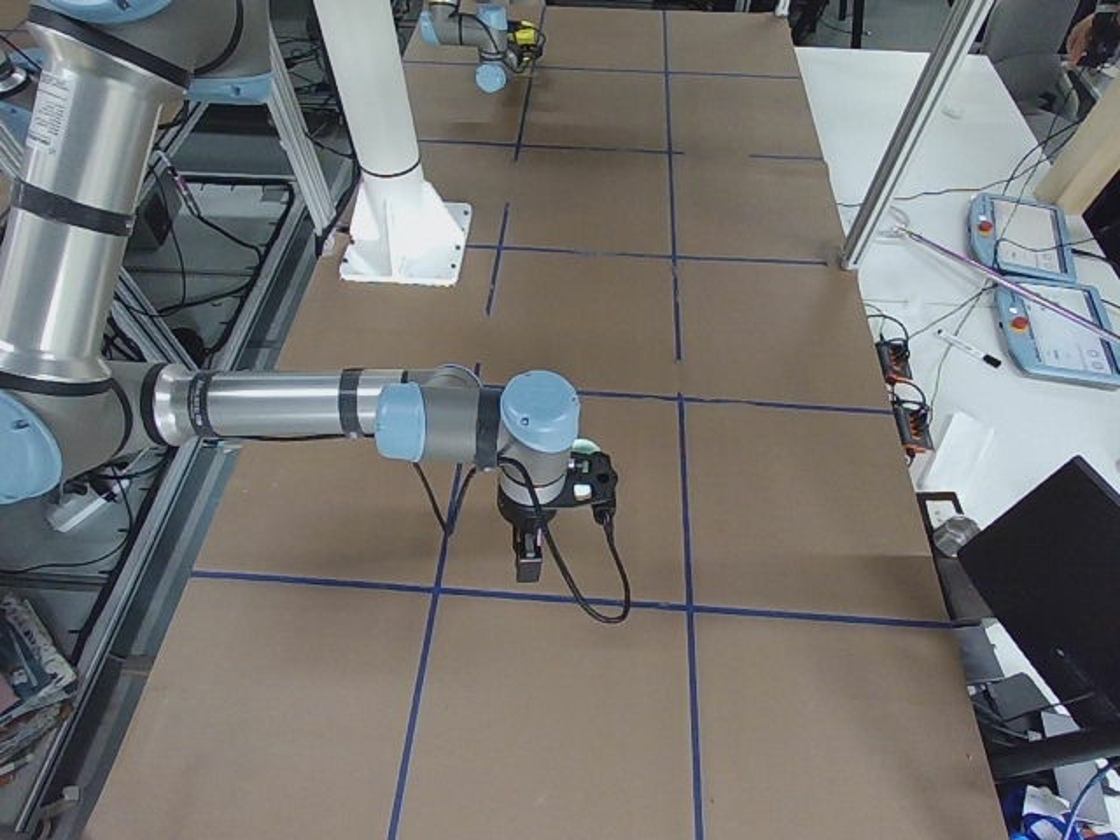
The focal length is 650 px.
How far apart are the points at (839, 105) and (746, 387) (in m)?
1.300
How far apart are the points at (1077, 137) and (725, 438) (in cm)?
129.7
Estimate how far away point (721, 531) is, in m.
1.086
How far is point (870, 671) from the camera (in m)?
0.957
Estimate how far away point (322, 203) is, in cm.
139.1
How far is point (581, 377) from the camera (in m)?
1.267
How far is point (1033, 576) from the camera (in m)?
0.858
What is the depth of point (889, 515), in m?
1.099
